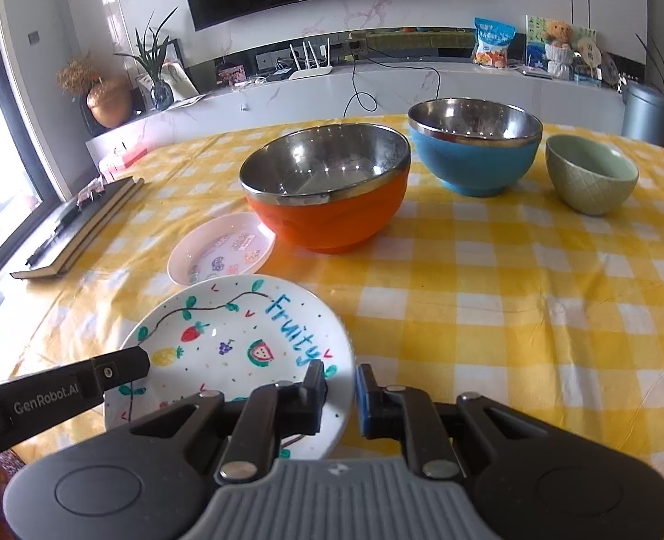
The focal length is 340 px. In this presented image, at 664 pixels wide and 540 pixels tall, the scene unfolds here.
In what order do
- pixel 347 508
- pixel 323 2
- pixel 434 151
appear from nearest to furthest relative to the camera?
pixel 347 508 < pixel 434 151 < pixel 323 2

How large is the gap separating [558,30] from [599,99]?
37.5 centimetres

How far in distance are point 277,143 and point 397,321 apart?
0.596 feet

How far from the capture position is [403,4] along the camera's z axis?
123.8 centimetres

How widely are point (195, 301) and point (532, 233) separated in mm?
255

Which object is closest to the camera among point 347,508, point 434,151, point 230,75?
point 347,508

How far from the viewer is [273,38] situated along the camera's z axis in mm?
1478

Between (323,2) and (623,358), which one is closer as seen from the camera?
(623,358)

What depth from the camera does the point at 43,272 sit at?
0.32 metres

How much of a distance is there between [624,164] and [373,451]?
0.34 meters

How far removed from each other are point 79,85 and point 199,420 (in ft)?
8.25

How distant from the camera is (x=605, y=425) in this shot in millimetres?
127

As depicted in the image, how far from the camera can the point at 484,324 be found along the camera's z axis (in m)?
0.19

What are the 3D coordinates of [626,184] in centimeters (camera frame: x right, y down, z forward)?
(24.4, -7.6, 20.2)

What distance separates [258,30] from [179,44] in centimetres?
50.5

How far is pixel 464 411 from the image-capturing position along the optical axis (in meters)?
0.08

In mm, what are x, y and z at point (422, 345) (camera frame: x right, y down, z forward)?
(52, 43, 192)

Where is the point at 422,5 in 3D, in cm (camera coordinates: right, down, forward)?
(41.0, -124.3, 122.1)

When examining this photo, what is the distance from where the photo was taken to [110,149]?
6.012 feet

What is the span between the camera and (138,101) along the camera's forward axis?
1806 millimetres

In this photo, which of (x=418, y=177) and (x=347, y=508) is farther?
(x=418, y=177)

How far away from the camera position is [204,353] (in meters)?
0.18

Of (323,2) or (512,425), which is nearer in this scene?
(512,425)
